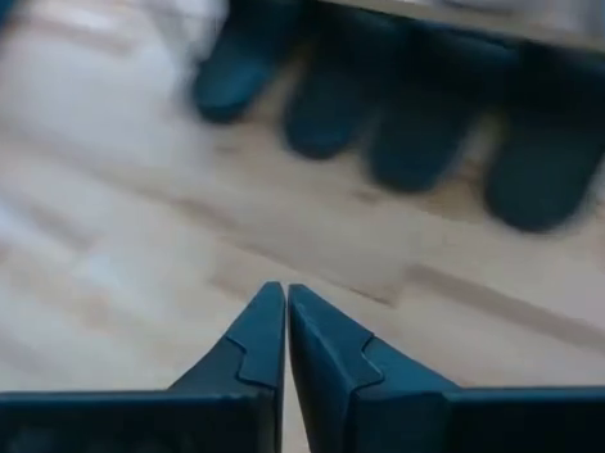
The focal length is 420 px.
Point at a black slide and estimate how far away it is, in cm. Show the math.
Location: (457, 64)
Edges: (390, 82), (472, 126)
Size in the image = √((472 − 390)² + (126 − 82)²) = 93 px
Physical size ≈ 8.1 cm
Distance from the camera = focal length × physical size / size in the image = 420 × 8.1 / 93 = 36.6 cm
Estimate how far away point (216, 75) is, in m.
0.40
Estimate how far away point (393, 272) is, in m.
0.34
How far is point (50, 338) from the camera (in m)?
0.39
